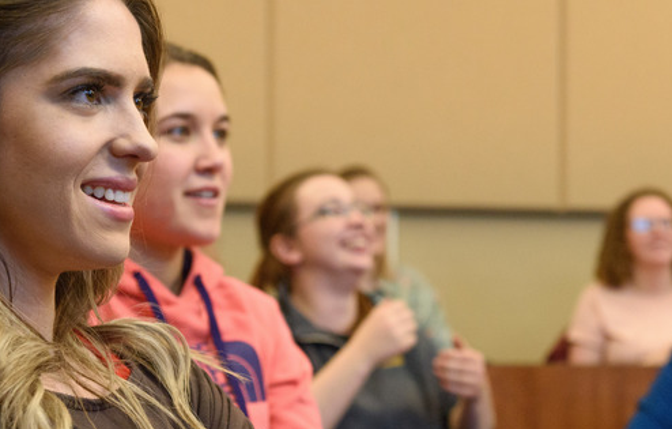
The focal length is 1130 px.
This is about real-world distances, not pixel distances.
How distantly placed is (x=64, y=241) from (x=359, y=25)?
3.51 metres

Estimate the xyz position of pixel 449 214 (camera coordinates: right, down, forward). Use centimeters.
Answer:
(45, 0, 454)

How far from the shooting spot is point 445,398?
8.26ft

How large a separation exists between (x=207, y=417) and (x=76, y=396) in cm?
19

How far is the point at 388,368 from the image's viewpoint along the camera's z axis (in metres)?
2.48

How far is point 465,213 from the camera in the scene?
4.55 meters

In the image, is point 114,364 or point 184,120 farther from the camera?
point 184,120

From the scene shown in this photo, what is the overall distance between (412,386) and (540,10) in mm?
2508

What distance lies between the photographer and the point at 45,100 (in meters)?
1.02

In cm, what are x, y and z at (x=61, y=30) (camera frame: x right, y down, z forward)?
(-25, -17, 104)

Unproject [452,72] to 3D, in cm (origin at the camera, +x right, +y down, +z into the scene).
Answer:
(46, -56, 451)

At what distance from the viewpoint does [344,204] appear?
2.61 meters

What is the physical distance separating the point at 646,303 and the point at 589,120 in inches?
40.5

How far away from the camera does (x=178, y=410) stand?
1115mm

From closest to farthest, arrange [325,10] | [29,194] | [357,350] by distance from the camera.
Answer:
[29,194] → [357,350] → [325,10]

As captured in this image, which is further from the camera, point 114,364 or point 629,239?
point 629,239

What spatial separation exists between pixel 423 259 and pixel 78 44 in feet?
11.6

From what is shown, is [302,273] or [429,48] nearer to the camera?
[302,273]

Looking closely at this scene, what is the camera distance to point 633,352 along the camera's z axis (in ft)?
12.1

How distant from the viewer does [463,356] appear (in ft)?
7.77

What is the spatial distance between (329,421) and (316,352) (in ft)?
0.74

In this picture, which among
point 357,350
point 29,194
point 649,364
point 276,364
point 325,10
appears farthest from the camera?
point 325,10

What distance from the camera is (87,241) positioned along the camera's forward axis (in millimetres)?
1036
